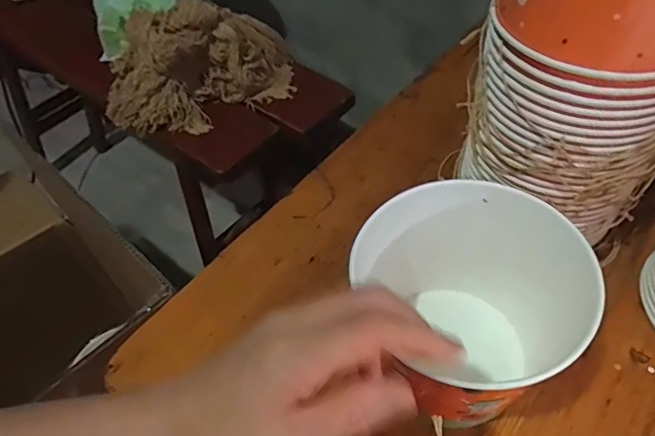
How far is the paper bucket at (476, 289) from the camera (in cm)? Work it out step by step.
Endpoints: (423, 184), (535, 385)
Physical span ~ 17.8 cm
Apparent span = sqrt((535 - 423)**2 + (385 - 184)**2) = 230 px
Focal length ~ 480 px
Depth = focal length * physical span / apparent span = 480 * 17.8 / 230 = 37.1 cm
